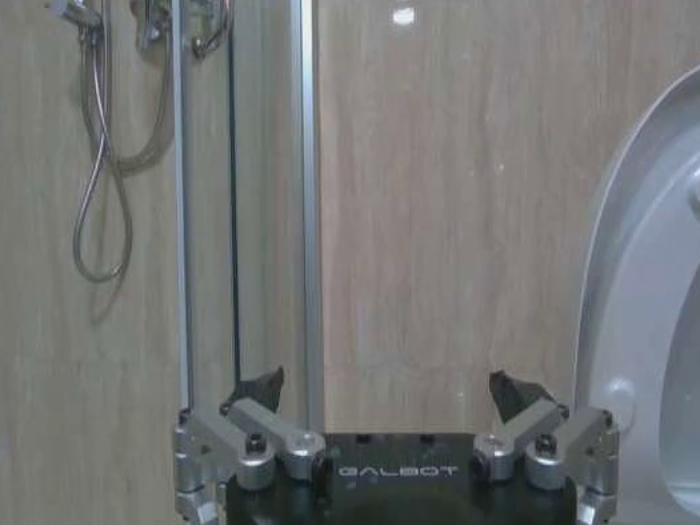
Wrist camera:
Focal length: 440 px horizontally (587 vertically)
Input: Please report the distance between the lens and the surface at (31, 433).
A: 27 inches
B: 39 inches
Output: B
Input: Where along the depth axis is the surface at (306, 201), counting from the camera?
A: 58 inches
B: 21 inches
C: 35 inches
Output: C
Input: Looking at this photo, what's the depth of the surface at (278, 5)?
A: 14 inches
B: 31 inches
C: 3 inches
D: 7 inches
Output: B
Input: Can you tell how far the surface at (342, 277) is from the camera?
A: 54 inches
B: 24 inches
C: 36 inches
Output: C
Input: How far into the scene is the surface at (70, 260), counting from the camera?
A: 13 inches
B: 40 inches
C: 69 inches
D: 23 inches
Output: B
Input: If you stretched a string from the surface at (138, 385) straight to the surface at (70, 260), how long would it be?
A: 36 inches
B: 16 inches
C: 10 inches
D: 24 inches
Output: C
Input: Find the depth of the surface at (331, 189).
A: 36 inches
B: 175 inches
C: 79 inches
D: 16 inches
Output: A
